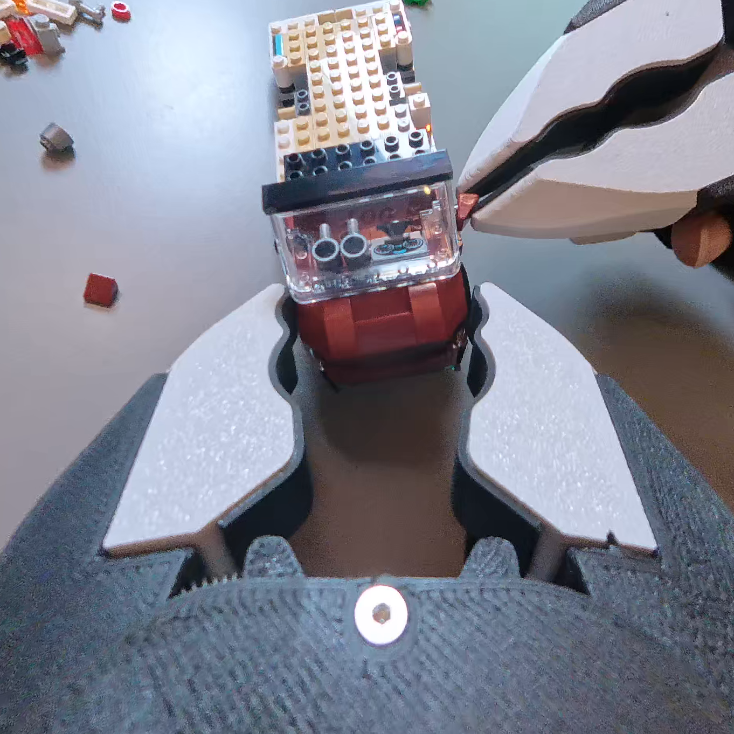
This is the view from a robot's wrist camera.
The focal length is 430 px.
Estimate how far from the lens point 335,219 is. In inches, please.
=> approx. 4.5 inches
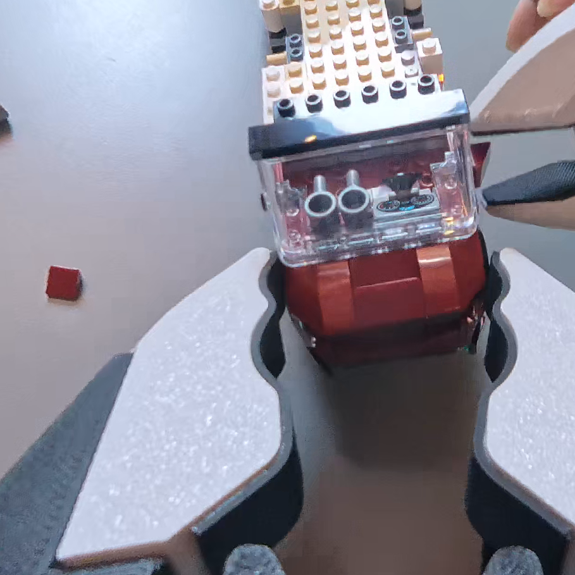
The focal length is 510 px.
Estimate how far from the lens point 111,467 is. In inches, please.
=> approx. 3.0 inches
